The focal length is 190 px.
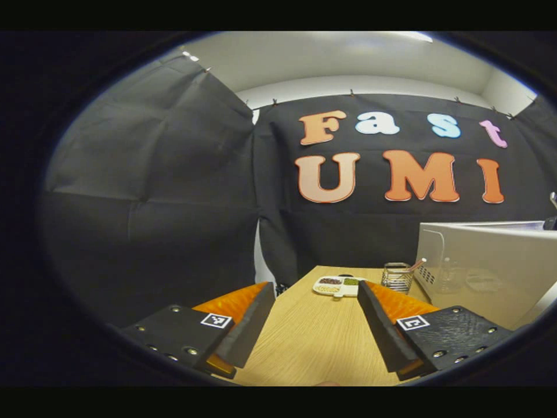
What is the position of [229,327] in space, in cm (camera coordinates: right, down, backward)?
(-2.8, 6.6, -7.3)

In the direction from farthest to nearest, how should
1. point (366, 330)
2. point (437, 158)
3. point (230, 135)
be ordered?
point (230, 135) → point (437, 158) → point (366, 330)

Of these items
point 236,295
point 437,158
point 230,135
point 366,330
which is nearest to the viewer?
point 236,295

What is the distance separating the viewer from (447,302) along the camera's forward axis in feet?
0.75

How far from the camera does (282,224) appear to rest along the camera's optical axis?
3.661 ft

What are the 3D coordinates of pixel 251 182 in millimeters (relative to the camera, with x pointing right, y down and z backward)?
(-172, -186, -1141)

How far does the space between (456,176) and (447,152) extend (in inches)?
6.02

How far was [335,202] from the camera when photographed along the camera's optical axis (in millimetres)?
908

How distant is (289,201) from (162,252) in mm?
733

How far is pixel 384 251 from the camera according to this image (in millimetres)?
790

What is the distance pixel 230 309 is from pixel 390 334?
9.2cm

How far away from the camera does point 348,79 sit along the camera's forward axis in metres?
1.11

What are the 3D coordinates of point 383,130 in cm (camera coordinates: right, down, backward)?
(54.2, -49.5, -80.1)

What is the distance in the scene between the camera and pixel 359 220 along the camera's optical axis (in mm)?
844

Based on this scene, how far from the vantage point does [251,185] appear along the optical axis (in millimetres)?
1137

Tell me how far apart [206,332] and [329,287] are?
56.3 cm

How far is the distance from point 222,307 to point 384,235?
88.5 cm

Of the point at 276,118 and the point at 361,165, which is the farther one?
the point at 276,118

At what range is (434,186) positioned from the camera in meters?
0.66

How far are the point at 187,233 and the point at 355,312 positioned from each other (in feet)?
2.32

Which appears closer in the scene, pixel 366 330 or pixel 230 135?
pixel 366 330

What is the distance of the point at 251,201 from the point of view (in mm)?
1116

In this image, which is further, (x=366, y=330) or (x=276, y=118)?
(x=276, y=118)
